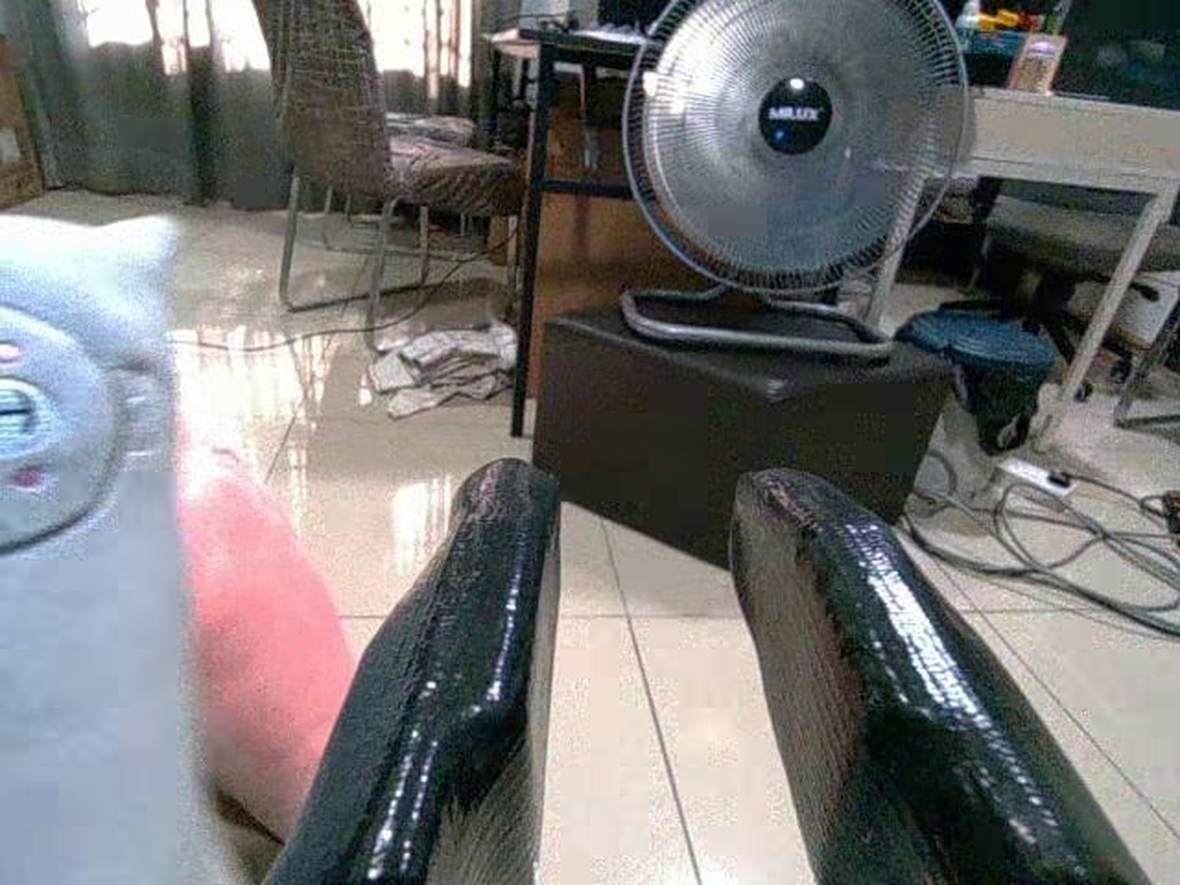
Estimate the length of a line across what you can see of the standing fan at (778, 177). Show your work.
Actual span ≈ 43.1 cm
Endpoints: (629, 176), (949, 180)
Span in pixels = √((949 - 629)² + (180 - 176)²) = 320 px
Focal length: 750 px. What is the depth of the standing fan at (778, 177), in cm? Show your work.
Depth = focal length × actual span / span in pixels = 750 × 43.1 / 320 = 101.0 cm
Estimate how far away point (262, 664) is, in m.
0.598
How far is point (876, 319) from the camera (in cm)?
134.6
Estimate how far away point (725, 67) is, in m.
1.008
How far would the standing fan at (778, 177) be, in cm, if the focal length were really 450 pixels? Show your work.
Depth = focal length × actual span / span in pixels = 450 × 43.1 / 320 = 60.6 cm
